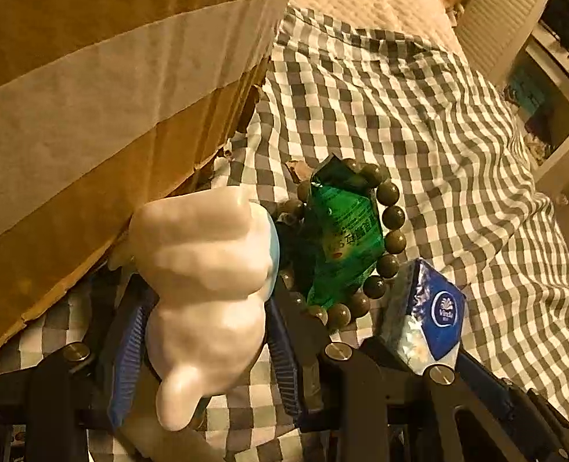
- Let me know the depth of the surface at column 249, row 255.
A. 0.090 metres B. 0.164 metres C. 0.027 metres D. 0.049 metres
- A.
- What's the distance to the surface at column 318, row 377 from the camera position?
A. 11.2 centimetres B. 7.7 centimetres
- B.
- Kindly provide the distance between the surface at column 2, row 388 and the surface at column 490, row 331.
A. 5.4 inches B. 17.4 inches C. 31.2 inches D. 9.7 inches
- D.
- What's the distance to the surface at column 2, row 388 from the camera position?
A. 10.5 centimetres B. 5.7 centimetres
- B.
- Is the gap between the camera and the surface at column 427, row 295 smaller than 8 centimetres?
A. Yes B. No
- B.
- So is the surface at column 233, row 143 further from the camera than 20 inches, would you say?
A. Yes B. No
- B.
